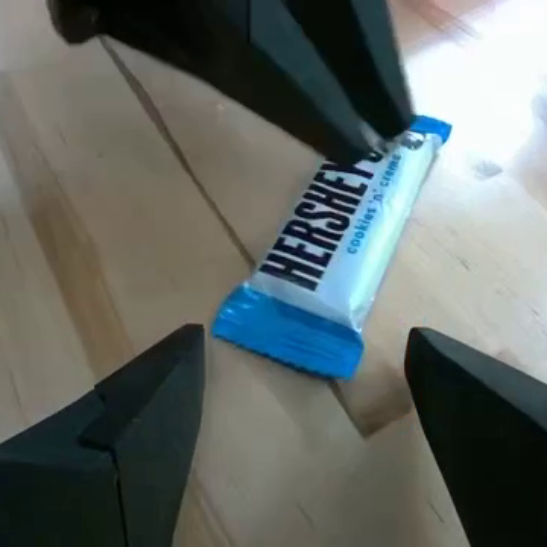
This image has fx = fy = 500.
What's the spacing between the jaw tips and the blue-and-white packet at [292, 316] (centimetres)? About 1.1 centimetres from the blue-and-white packet at [292, 316].
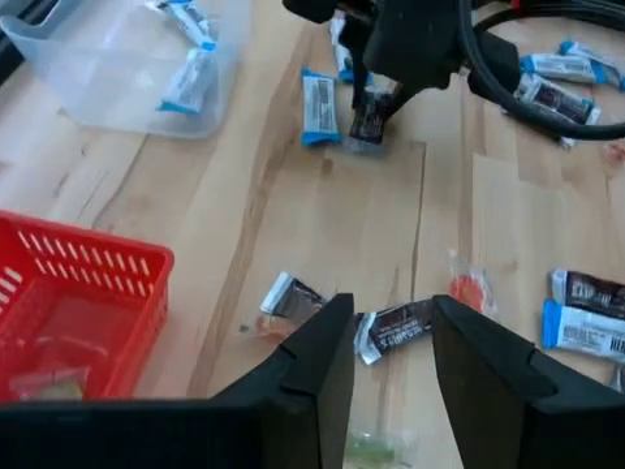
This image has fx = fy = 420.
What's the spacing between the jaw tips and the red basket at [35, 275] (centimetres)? About 25.6 centimetres from the red basket at [35, 275].
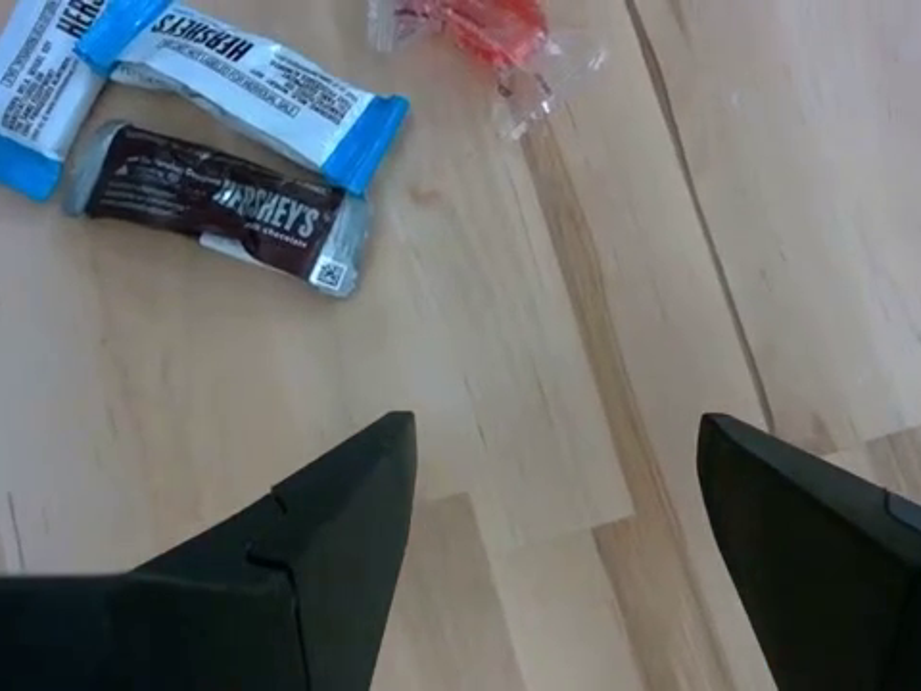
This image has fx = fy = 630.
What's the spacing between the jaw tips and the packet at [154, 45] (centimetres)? About 16.4 centimetres from the packet at [154, 45].
